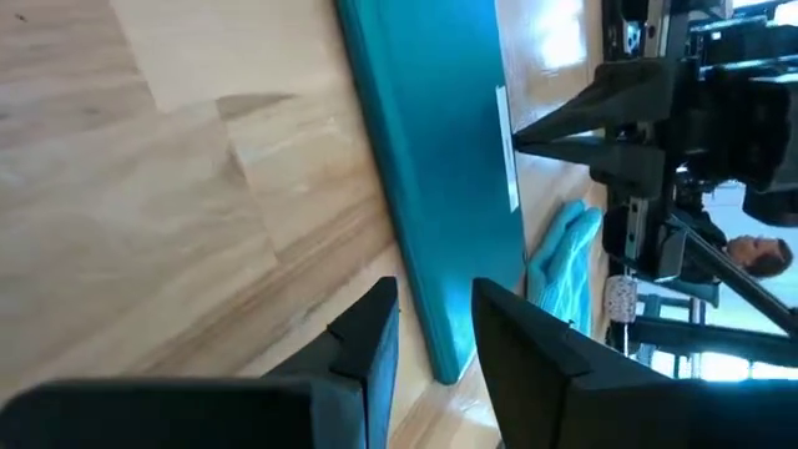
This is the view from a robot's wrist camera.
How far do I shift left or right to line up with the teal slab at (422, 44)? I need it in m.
Left: 0.003 m
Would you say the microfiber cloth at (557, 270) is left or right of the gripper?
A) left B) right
B
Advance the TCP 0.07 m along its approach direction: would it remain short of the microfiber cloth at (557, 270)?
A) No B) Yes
B
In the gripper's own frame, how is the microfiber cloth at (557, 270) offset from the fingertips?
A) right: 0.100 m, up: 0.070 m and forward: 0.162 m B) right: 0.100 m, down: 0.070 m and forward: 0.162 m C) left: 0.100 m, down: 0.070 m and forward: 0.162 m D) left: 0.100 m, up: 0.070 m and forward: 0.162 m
B
